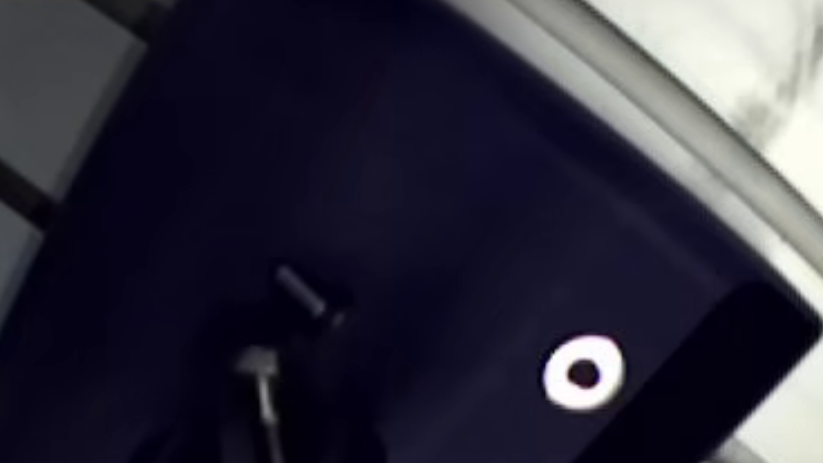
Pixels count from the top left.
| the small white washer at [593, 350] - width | 17 mm |
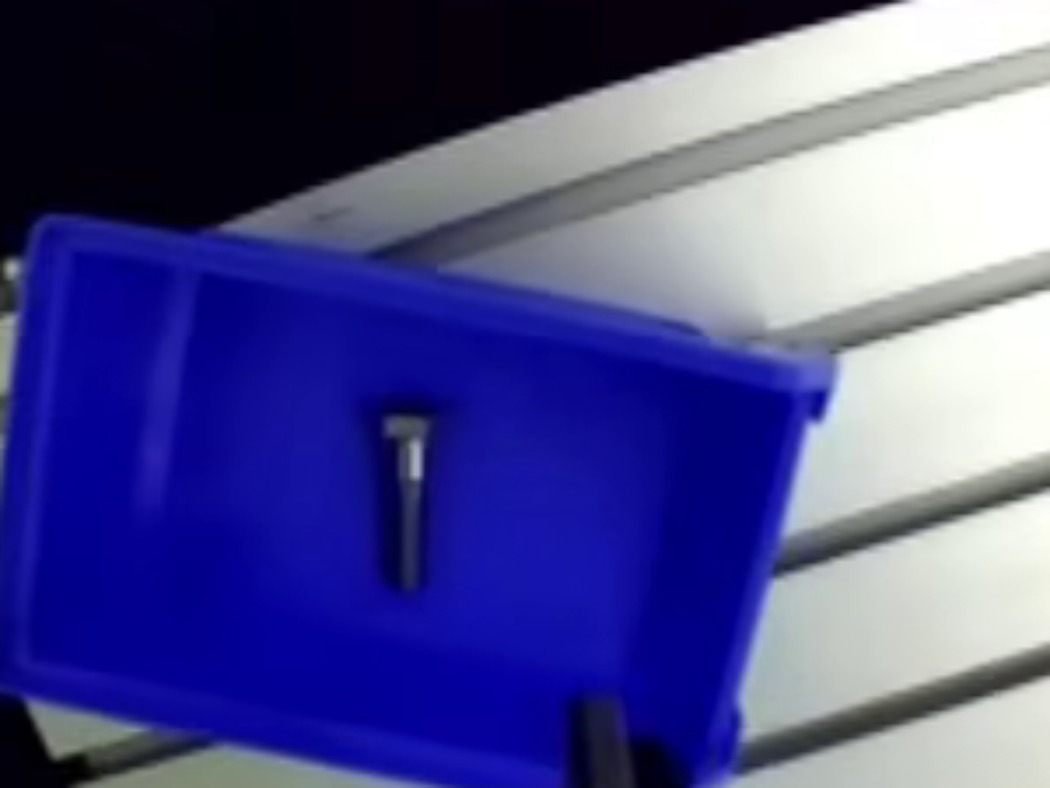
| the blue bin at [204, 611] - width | 102 mm |
